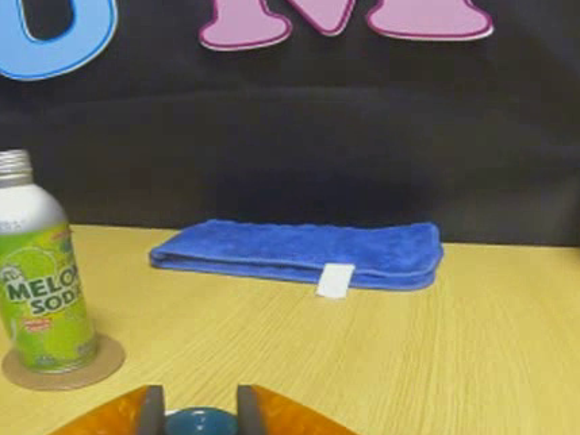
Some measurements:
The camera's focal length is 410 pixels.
camera range to the bottle near (35, 281) - 217 mm.
depth at the wooden table near (477, 369) - 245 mm.
the folded blue towel near (296, 253) depth (from camera) - 476 mm.
depth to the surface at (453, 212) - 516 mm.
